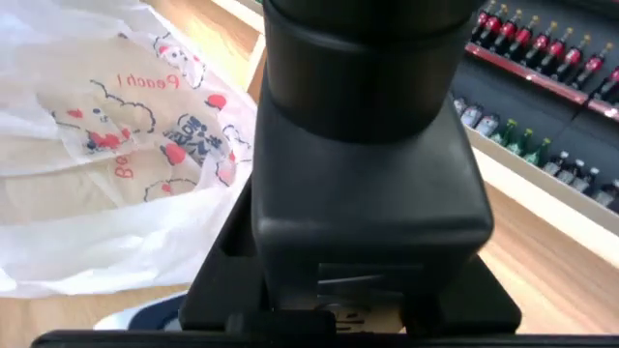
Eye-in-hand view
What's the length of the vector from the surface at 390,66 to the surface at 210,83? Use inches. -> My estimate is 13.5 in.
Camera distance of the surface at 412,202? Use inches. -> Maybe 2.3 in.
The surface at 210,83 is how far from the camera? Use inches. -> Depth: 14.2 in.
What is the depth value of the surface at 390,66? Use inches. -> 2.0 in.
